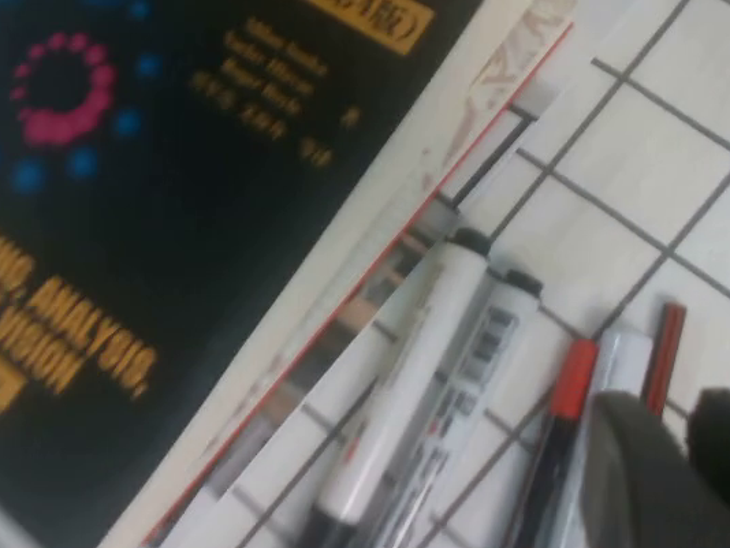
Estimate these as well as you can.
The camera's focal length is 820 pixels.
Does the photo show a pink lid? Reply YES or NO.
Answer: NO.
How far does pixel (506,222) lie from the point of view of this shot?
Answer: Approximately 30 cm.
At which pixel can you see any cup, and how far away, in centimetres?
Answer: I can't tell, because I don't see any cup.
